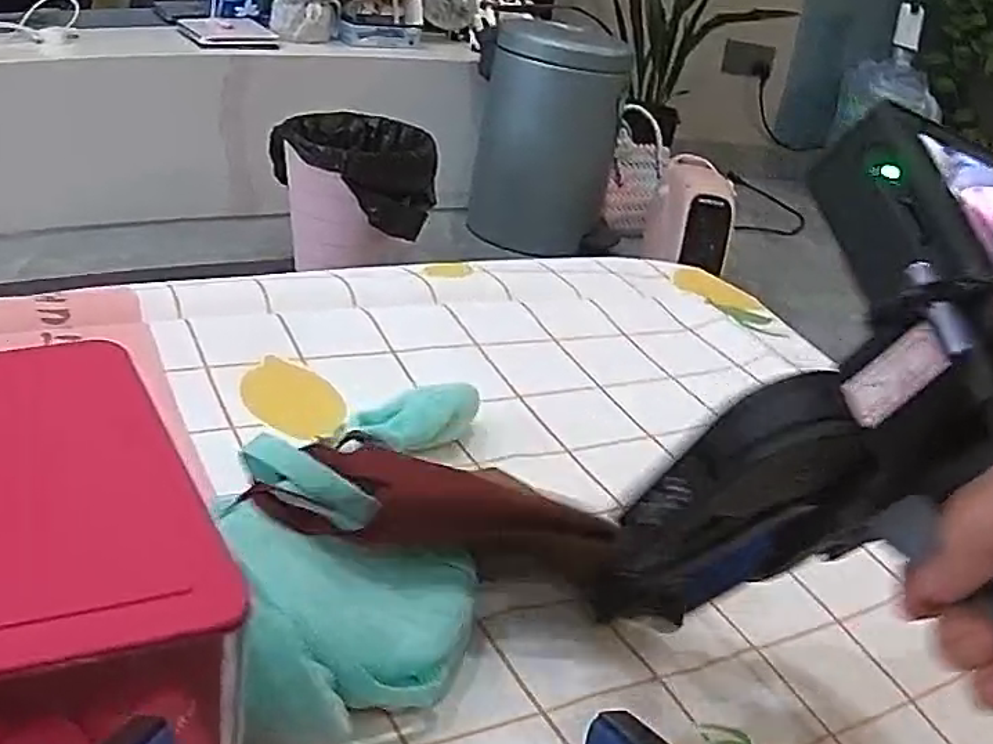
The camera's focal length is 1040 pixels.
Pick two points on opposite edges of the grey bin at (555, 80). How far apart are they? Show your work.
Real size ≈ 23.1 cm
Opposite edges: (480, 132), (614, 144)
Size in the image = √((614 − 480)² + (144 − 132)²) = 135 px
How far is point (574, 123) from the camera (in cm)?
163.4
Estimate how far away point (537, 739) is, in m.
0.323
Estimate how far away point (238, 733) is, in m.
0.215
